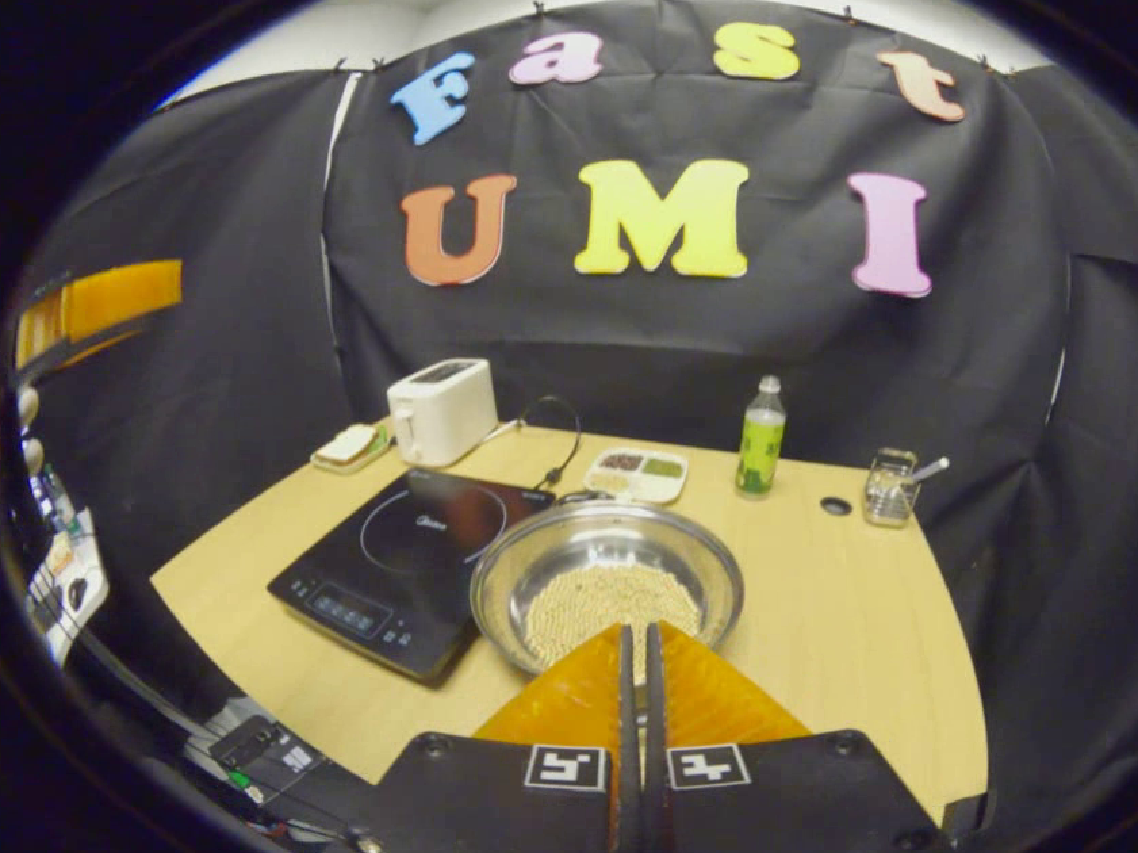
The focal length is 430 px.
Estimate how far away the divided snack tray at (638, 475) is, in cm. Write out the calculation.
True span ≈ 16.5 cm
Edge pixels: (590, 467), (685, 483)
Span in pixels = sqrt((685 - 590)^2 + (483 - 467)^2) = 96 px
Depth = focal length * true span / span in pixels = 430 * 16.5 / 96 = 73.9 cm
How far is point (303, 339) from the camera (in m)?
0.814
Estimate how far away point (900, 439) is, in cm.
83.1
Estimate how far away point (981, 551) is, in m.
0.834
